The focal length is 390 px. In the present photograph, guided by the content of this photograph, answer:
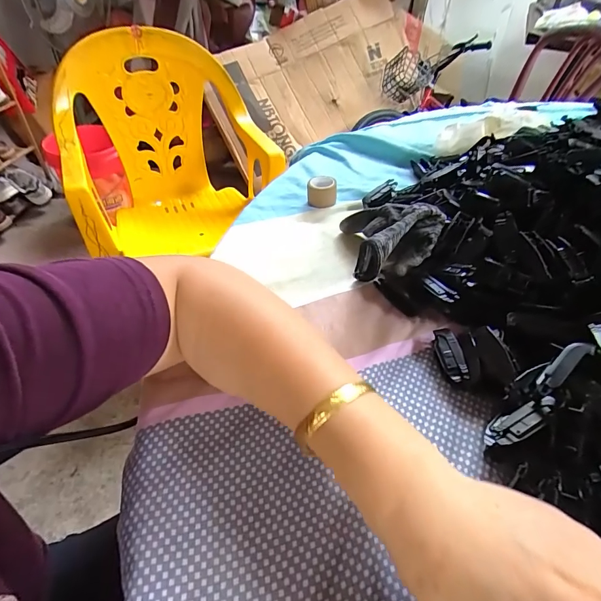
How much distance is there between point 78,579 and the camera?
0.350m

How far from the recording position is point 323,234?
427mm

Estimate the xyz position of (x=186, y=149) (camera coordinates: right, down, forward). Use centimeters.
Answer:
(-39.8, -52.9, 135.2)

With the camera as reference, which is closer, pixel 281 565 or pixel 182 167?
pixel 281 565

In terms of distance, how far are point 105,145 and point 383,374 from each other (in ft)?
5.570

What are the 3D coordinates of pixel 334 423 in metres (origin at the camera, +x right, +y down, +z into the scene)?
(0.017, 0.062, 0.196)

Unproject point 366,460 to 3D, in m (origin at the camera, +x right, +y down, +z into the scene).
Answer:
(0.032, 0.078, 0.188)

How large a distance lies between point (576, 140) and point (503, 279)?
14.7 centimetres

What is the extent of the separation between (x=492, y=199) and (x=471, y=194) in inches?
0.84

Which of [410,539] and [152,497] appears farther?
[152,497]

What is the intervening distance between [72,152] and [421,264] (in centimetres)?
111.6

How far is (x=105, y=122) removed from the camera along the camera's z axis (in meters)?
1.295

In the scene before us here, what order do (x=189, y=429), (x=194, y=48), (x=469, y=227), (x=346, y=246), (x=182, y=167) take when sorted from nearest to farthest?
1. (x=189, y=429)
2. (x=469, y=227)
3. (x=346, y=246)
4. (x=194, y=48)
5. (x=182, y=167)

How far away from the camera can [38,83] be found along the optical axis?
2123 millimetres

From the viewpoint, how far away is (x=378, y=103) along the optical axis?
2.006 metres

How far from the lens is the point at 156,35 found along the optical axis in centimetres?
124.2

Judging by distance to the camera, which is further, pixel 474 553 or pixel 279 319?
pixel 279 319

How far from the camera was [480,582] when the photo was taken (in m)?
0.153

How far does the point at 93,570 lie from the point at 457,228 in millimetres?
454

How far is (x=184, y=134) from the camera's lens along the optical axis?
1.338 metres

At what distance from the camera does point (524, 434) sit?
0.237m

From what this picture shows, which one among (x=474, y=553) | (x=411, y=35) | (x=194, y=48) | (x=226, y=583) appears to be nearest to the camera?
(x=474, y=553)

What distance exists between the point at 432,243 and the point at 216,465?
24.7 cm
